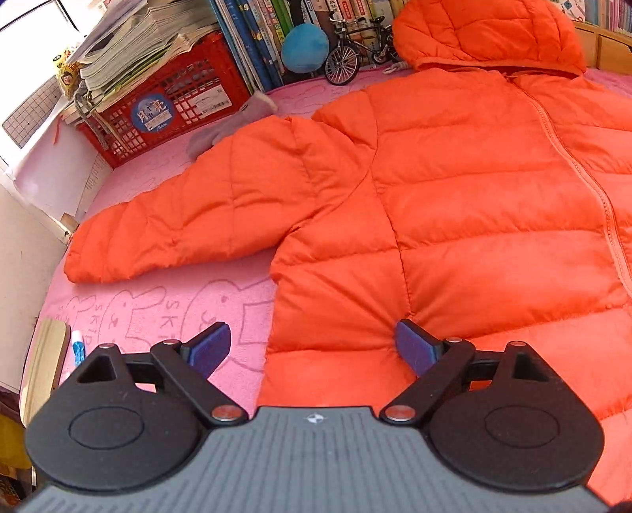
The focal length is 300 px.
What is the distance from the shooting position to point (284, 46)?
330 millimetres

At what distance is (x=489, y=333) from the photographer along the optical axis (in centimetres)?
12.1

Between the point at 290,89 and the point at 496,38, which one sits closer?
the point at 496,38

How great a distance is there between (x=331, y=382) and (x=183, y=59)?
0.462 metres

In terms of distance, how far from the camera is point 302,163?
0.727 feet

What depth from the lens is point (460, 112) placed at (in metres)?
0.208

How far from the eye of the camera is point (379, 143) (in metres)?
0.214

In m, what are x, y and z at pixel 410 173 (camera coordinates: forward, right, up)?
(0.188, 0.064, 0.056)

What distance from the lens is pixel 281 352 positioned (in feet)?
0.519

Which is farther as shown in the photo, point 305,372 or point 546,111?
point 546,111

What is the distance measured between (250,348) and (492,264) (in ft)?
0.512

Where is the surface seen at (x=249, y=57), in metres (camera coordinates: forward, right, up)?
(0.365, -0.099, 0.299)

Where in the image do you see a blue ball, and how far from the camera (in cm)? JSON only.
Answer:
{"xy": [307, 46], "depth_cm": 32.4}

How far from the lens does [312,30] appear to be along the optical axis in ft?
1.032

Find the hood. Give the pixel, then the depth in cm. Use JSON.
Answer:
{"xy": [486, 30], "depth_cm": 22.3}

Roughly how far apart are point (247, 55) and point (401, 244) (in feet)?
1.268

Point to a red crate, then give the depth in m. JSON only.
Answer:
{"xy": [170, 103], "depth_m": 0.411}

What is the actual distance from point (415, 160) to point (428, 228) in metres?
0.059

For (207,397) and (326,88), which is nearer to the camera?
(207,397)

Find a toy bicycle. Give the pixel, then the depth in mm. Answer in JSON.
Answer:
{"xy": [354, 52], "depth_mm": 332}

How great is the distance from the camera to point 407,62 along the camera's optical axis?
0.289m

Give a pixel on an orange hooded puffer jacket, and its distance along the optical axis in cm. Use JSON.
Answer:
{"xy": [473, 190], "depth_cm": 16.0}

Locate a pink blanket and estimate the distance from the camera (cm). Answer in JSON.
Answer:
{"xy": [165, 312], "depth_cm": 22.9}
